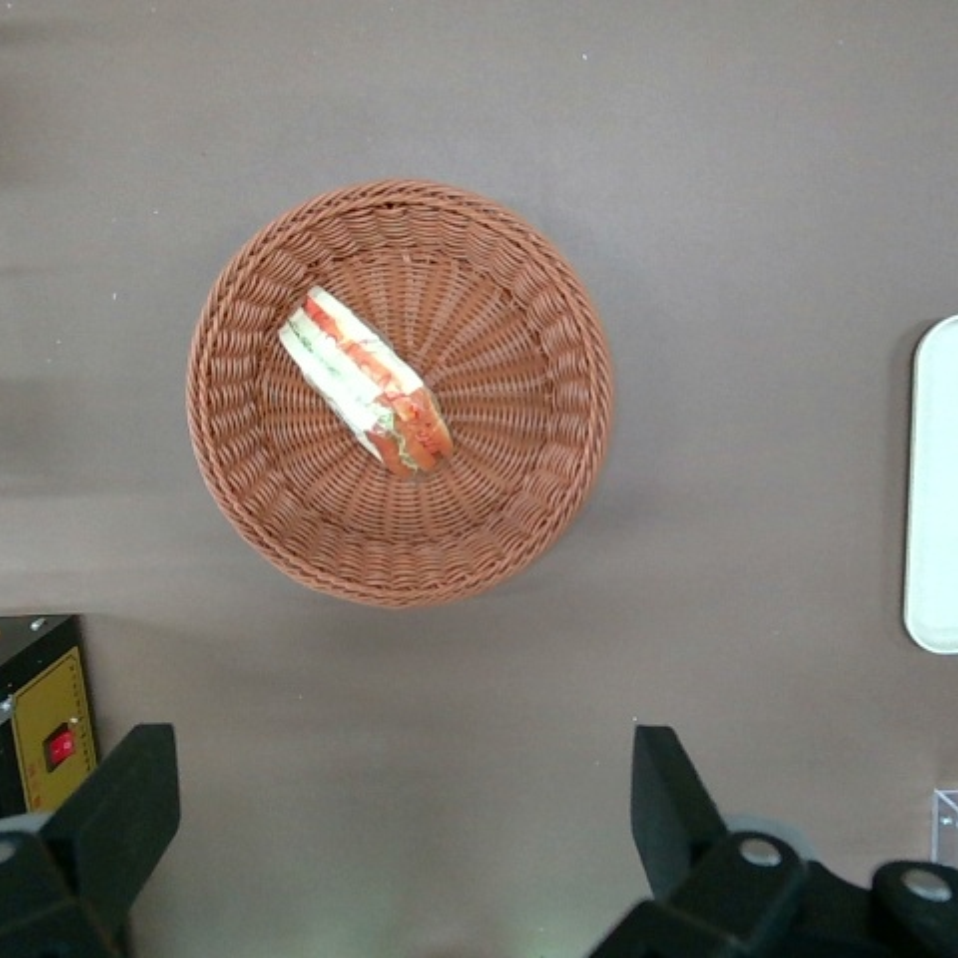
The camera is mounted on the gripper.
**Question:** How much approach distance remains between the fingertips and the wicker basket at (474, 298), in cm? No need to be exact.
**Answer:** 42cm in the pointing direction.

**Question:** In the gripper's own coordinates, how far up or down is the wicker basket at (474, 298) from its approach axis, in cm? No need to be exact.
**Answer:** Move 12cm up.

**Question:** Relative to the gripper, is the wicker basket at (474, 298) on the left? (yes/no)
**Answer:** No

